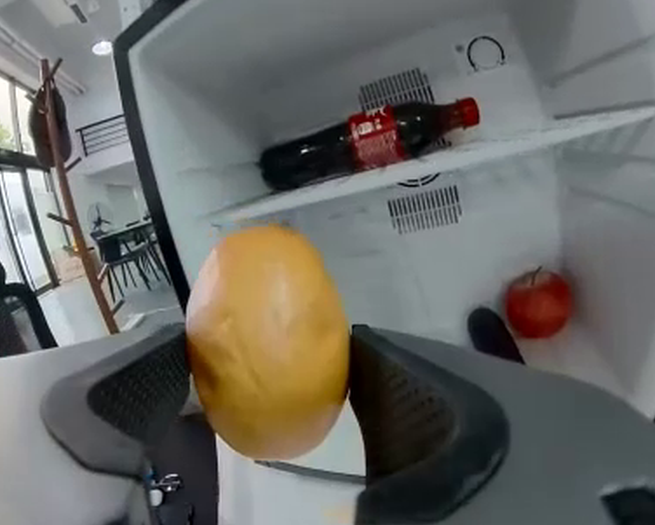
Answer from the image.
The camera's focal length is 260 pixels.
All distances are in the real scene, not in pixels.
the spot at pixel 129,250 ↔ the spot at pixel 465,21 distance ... 3.547 m
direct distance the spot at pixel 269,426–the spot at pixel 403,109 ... 0.263 m
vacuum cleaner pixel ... not in the image
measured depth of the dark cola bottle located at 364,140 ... 0.237 m
